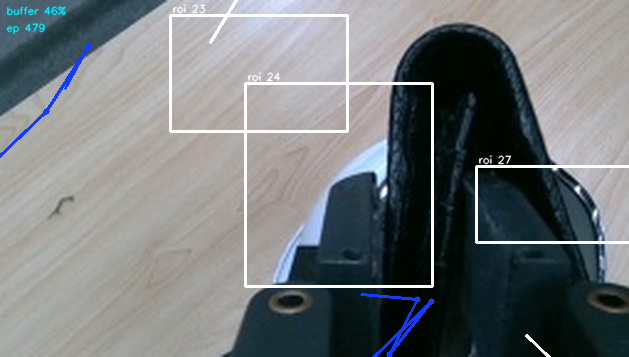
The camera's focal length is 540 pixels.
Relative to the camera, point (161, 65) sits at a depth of four hundred nine millimetres.
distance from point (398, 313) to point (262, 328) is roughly thirty-eight millimetres
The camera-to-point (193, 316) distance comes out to three hundred thirteen millimetres.
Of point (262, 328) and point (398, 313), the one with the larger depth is point (398, 313).
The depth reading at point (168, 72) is four hundred four millimetres.
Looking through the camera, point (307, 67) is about three hundred ninety millimetres away.
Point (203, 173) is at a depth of three hundred fifty-eight millimetres.
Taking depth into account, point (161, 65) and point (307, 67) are one hundred nine millimetres apart.
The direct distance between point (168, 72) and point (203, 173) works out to ninety-four millimetres.
